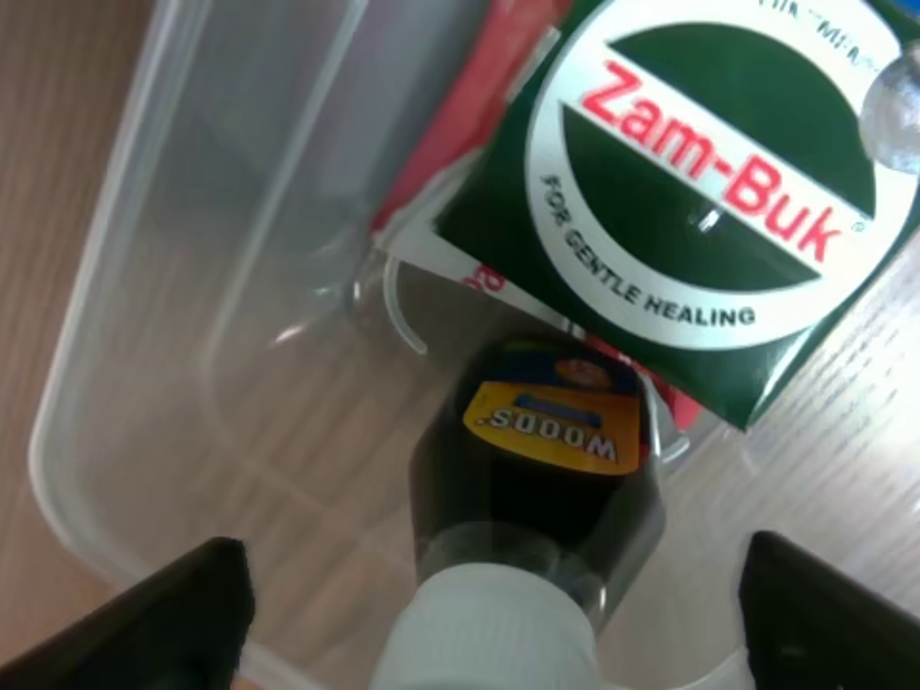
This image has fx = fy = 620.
fingertip-to-green Zam-Buk box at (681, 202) distance: 63 millimetres
gripper advance to level with the container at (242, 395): 107 millimetres
fingertips → the white cap: 15 millimetres
the container left/right of gripper: Left
